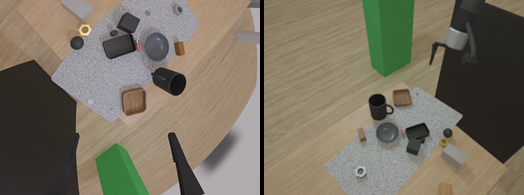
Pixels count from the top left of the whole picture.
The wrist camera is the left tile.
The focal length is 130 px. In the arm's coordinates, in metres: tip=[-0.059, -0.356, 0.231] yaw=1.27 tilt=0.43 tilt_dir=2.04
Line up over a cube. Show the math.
Cube: at (128, 23)
Going straight down, the gripper lands at: (94, 74)
Gap right in the image ≈ 0.097 m
Gap up in the image ≈ 0.153 m
Image right, in the arm's axes = (cos(yaw), sin(yaw)) = (cos(1.27), sin(1.27)) = (0.296, 0.955)
Image up, in the arm's axes = (-sin(yaw), cos(yaw)) = (-0.955, 0.296)
Move = gap right × image right + gap up × image up = 0.097 × (0.296, 0.955) + 0.153 × (-0.955, 0.296) = (-0.117, 0.138) m
Goal = tip + move = (-0.059, -0.356) + (-0.117, 0.138) = (-0.176, -0.218) m
Distance to move = √((-0.117)² + 0.138²) = 0.181 m
Lined up before the move (within 0.02 m)? 0.181 ≥ 0.02, so no
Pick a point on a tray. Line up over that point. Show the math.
Tray: at (119, 46)
Going straight down, the gripper lands at: (94, 74)
Gap right in the image ≈ 0.083 m
Gap up in the image ≈ 0.084 m
Image right, in the arm's axes = (cos(yaw), sin(yaw)) = (cos(1.27), sin(1.27)) = (0.296, 0.955)
Image up, in the arm's axes = (-sin(yaw), cos(yaw)) = (-0.955, 0.296)
Move = gap right × image right + gap up × image up = 0.083 × (0.296, 0.955) + 0.084 × (-0.955, 0.296) = (-0.056, 0.104) m
Goal = tip + move = (-0.059, -0.356) + (-0.056, 0.104) = (-0.115, -0.252) m
Distance to move = √((-0.056)² + 0.104²) = 0.118 m
Lined up before the move (within 0.02 m)? 0.118 ≥ 0.02, so no
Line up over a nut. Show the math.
Nut: at (84, 26)
Going straight down, the gripper lands at: (94, 74)
Gap right in the image ≈ -0.022 m
Gap up in the image ≈ 0.149 m
Image right, in the arm's axes = (cos(yaw), sin(yaw)) = (cos(1.27), sin(1.27)) = (0.296, 0.955)
Image up, in the arm's axes = (-sin(yaw), cos(yaw)) = (-0.955, 0.296)
Move = gap right × image right + gap up × image up = -0.022 × (0.296, 0.955) + 0.149 × (-0.955, 0.296) = (-0.149, 0.023) m
Goal = tip + move = (-0.059, -0.356) + (-0.149, 0.023) = (-0.208, -0.333) m
Distance to move = √((-0.149)² + 0.023²) = 0.151 m
Lined up before the move (within 0.02 m)? 0.151 ≥ 0.02, so no
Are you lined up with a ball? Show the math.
Ball: at (77, 43)
Going straight down, the gripper lands at: (94, 74)
Gap right in the image ≈ -0.045 m
Gap up in the image ≈ 0.101 m
Image right, in the arm's axes = (cos(yaw), sin(yaw)) = (cos(1.27), sin(1.27)) = (0.296, 0.955)
Image up, in the arm's axes = (-sin(yaw), cos(yaw)) = (-0.955, 0.296)
Move = gap right × image right + gap up × image up = -0.045 × (0.296, 0.955) + 0.101 × (-0.955, 0.296) = (-0.110, -0.013) m
Goal = tip + move = (-0.059, -0.356) + (-0.110, -0.013) = (-0.169, -0.369) m
Distance to move = √((-0.110)² + (-0.013)²) = 0.111 m
Lined up (within 0.02 m)? 0.111 ≥ 0.02, so no
